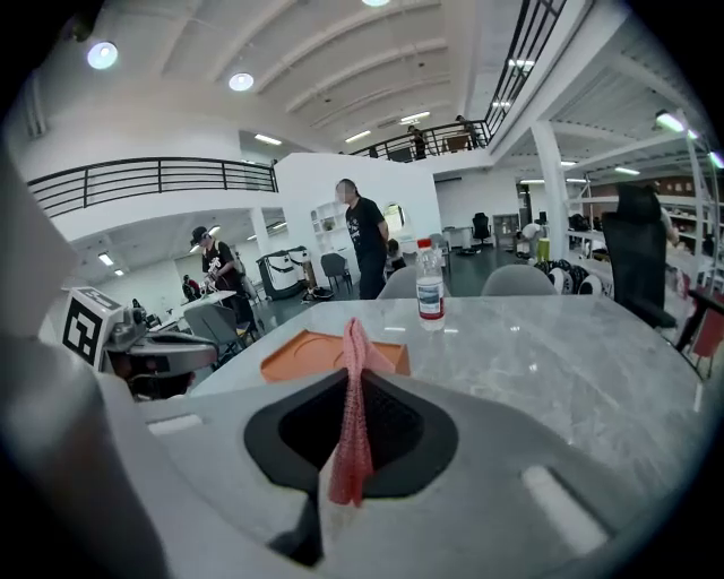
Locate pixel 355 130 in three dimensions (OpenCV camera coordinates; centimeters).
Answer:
(-6.1, -653.2, 580.1)

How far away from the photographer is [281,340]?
522 millimetres

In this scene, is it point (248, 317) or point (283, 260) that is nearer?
point (248, 317)

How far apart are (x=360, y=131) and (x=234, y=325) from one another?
8.212m

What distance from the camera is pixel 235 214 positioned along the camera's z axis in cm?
380.0

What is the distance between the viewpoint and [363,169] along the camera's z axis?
3163 millimetres

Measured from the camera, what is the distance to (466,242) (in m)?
4.667

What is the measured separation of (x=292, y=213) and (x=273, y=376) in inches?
184.63

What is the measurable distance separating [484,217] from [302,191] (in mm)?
5146

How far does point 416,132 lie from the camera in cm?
362.7

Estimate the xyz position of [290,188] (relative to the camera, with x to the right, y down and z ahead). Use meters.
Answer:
(-1.758, -2.529, 3.980)

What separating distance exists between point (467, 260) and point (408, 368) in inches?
168.65

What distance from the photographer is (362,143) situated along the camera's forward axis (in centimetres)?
602.2

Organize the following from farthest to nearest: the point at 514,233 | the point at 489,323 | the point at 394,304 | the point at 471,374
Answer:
the point at 514,233 > the point at 394,304 > the point at 489,323 > the point at 471,374

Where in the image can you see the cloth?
(353,420)

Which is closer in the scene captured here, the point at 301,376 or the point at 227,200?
the point at 301,376

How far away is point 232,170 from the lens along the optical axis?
10.185ft

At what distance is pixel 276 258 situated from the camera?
352.9cm

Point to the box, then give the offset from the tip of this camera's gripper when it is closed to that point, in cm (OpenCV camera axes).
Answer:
(329, 356), offset (-4.3, 7.8, 18.7)
